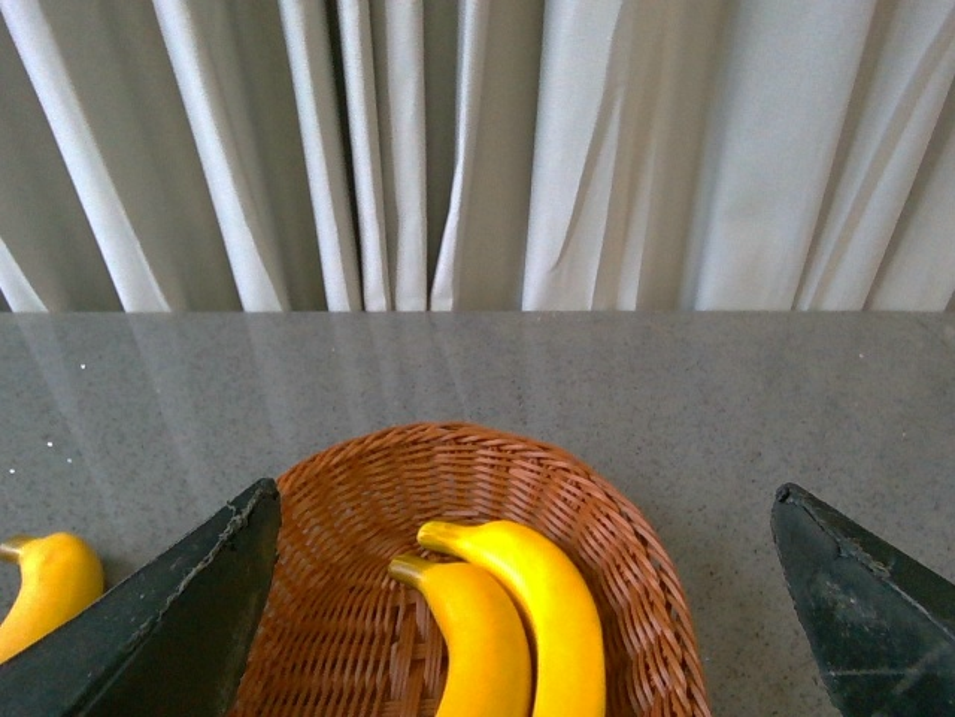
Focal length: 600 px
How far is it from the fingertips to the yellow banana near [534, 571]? 23.4 centimeters
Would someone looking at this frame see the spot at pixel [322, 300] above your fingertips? yes
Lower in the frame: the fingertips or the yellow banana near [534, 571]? the yellow banana near [534, 571]
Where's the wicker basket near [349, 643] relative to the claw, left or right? left
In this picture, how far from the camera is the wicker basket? 32.3 centimeters
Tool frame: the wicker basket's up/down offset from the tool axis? down: 22.3 centimeters
